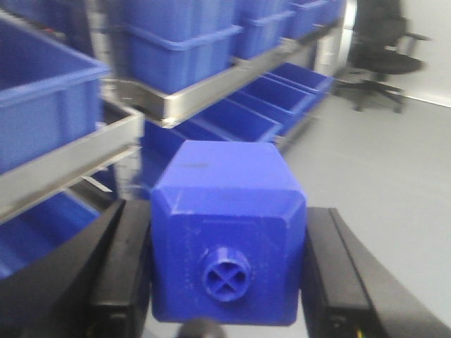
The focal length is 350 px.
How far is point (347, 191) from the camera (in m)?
2.136
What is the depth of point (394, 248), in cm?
178.9
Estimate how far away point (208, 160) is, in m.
0.122
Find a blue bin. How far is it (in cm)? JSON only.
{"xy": [39, 70], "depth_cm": 80.8}
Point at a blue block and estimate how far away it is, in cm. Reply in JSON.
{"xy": [229, 200], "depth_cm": 9.5}
